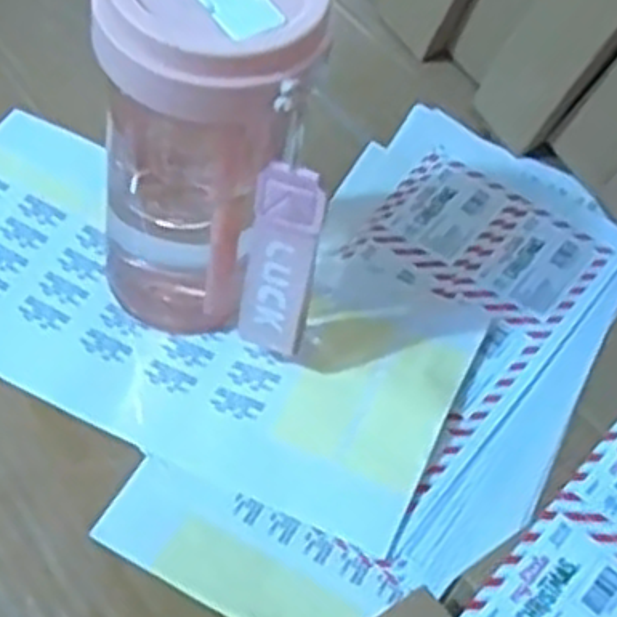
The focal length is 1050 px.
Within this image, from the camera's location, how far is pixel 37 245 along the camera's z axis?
1.598ft

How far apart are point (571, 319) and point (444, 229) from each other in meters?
0.07

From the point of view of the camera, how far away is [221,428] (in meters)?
0.45

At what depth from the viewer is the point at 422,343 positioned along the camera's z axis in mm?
477

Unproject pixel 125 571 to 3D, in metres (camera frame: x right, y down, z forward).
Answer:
(-0.071, 0.102, 0.405)

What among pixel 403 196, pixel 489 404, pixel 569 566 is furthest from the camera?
pixel 403 196

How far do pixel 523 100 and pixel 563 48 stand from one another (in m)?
0.04

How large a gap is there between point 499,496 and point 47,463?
18.8cm

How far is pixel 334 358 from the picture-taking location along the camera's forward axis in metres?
0.47

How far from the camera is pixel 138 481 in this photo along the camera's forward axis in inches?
16.76

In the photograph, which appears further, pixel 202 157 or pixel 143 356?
pixel 143 356

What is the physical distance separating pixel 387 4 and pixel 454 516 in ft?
1.00

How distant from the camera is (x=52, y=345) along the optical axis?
46.2 centimetres

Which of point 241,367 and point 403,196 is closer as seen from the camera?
point 241,367

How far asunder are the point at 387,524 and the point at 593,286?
17.3cm

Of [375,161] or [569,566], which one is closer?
[569,566]

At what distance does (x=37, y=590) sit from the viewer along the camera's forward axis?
0.40 metres

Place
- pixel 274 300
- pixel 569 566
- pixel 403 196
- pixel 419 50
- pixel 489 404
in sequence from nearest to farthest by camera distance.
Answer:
pixel 569 566 → pixel 274 300 → pixel 489 404 → pixel 403 196 → pixel 419 50

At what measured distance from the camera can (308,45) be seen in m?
0.35

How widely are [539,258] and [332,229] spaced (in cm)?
10.1

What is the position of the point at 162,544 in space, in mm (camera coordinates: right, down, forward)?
(-58, 93, 411)

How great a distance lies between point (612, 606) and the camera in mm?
379

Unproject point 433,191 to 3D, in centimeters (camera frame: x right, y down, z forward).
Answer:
(6.3, -6.0, 54.2)
